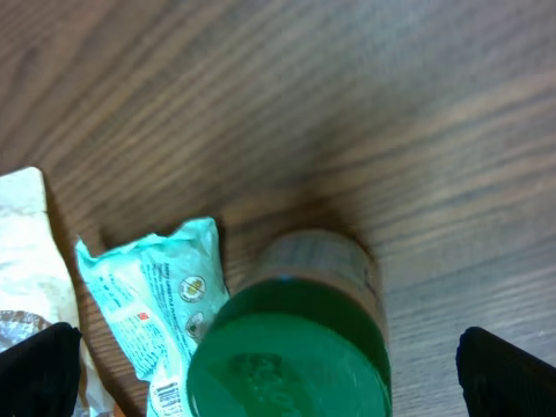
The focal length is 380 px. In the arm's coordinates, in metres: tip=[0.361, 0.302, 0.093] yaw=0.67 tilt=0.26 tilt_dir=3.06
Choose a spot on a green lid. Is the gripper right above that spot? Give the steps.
Green lid: at (277, 366)
Spot straight below the gripper: (292, 301)
Error right in the image ≈ -0.004 m
Error up in the image ≈ -0.018 m
Image right, in the arm's axes = (cos(yaw), sin(yaw)) = (cos(0.67), sin(0.67)) = (0.784, 0.621)
Image up, in the arm's axes = (-sin(yaw), cos(yaw)) = (-0.621, 0.784)
Move = error right · image right + error up · image up = -0.004 · (0.784, 0.621) + (-0.018) · (-0.621, 0.784) = (0.008, -0.017) m
New position = tip + move = (0.361, 0.302) + (0.008, -0.017) = (0.369, 0.285) m
Length of the move = √(0.008² + (-0.017)²) = 0.019 m
Lined up (within 0.02 m)? 0.019 < 0.02, so yes
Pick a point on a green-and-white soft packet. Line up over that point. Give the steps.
Green-and-white soft packet: at (154, 279)
Spot straight below the gripper: (292, 301)
Error right in the image ≈ -0.073 m
Error up in the image ≈ -0.020 m (as if seen from straight overhead; perspective puts the point's pixel above the landing spot)
Image right, in the arm's axes = (cos(yaw), sin(yaw)) = (cos(0.67), sin(0.67)) = (0.784, 0.621)
Image up, in the arm's axes = (-sin(yaw), cos(yaw)) = (-0.621, 0.784)
Move = error right · image right + error up · image up = -0.073 · (0.784, 0.621) + (-0.020) · (-0.621, 0.784) = (-0.045, -0.061) m
New position = tip + move = (0.361, 0.302) + (-0.045, -0.061) = (0.316, 0.241) m
Length of the move = √((-0.045)² + (-0.061)²) = 0.076 m
Lined up already (within 0.02 m)? 0.076 ≥ 0.02, so no
